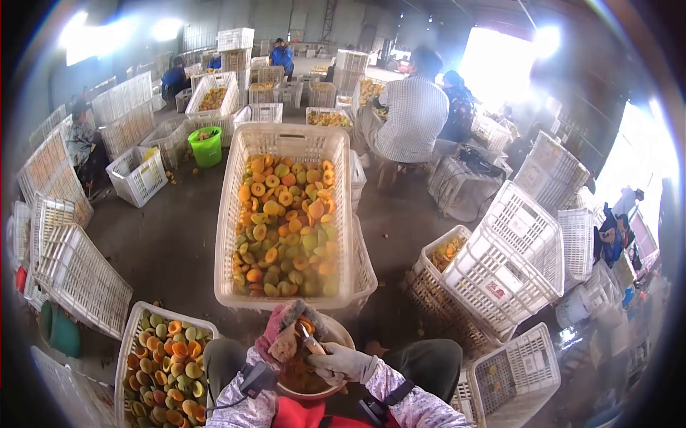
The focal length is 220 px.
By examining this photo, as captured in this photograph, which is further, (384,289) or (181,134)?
(181,134)

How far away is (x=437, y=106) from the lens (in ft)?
3.218

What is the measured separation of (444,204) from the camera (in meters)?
1.340

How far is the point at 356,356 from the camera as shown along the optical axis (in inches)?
13.41

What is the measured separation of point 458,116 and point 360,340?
185.7cm

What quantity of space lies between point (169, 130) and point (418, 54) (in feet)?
6.631

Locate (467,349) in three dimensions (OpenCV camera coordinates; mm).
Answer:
(514, 507, 681)

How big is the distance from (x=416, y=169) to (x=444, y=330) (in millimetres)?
1252

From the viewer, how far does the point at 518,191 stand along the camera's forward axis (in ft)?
2.352

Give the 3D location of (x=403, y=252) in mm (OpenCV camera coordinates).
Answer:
(312, 136, 1084)

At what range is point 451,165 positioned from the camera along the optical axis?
4.103 feet

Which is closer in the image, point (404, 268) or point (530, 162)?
point (404, 268)

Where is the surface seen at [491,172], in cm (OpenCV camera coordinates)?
(100.2, -35.3, 118.8)

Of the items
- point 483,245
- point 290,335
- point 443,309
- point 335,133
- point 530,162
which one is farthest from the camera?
point 530,162

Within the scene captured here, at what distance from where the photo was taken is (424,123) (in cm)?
102.1

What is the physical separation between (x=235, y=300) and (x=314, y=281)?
9.26 inches

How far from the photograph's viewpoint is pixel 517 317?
47.0 centimetres

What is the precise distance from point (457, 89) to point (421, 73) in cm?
100.5

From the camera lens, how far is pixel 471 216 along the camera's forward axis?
4.411ft

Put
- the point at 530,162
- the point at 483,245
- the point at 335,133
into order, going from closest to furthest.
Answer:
the point at 483,245
the point at 335,133
the point at 530,162

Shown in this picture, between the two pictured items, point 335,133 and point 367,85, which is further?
point 367,85

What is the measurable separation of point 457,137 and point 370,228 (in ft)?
3.781

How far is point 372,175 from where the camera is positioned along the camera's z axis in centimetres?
155.3
